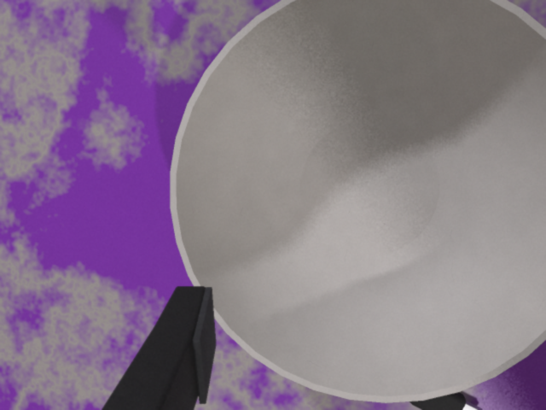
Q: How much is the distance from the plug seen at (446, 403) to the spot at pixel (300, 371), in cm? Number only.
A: 9.5
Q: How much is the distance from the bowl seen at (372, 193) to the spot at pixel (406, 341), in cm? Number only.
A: 7.9
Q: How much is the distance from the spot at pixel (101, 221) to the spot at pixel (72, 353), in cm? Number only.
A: 8.9
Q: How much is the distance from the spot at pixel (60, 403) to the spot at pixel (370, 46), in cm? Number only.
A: 29.0
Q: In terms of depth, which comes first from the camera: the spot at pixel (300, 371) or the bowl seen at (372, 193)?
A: spot at pixel (300, 371)
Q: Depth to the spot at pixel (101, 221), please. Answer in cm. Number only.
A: 27.7
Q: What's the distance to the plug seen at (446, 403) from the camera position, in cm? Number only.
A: 24.6
